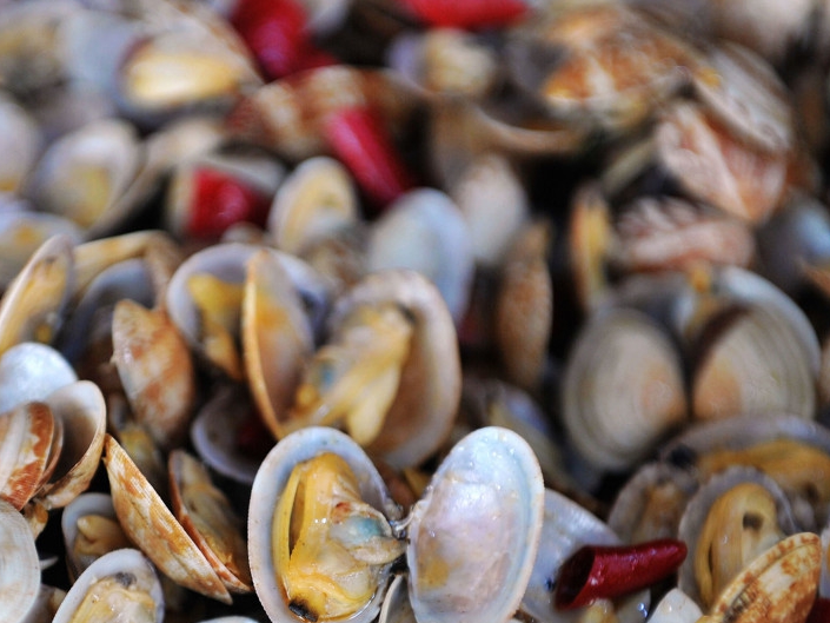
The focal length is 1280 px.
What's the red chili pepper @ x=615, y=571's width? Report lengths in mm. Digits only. 8
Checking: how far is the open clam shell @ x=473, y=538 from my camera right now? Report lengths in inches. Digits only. 8.0
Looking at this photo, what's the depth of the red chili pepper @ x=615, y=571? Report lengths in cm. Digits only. 20.5
